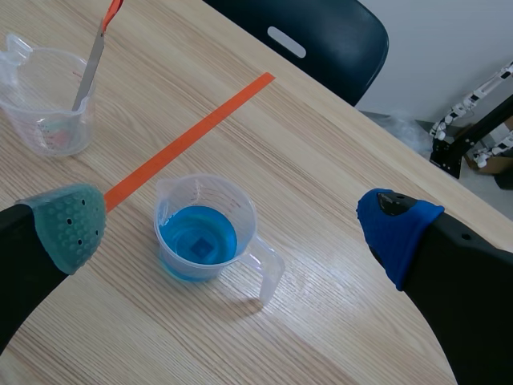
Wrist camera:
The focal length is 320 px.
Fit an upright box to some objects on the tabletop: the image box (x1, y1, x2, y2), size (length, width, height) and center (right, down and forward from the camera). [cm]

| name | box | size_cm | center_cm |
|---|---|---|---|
| clear plastic measuring cup | [154, 174, 285, 305] | [13.5, 9.1, 8.4] | [-3.9, 4.9, 32.4] |

